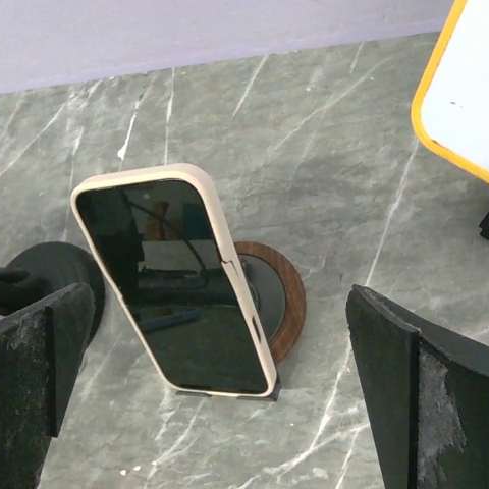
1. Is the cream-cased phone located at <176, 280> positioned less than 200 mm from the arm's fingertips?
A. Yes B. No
A
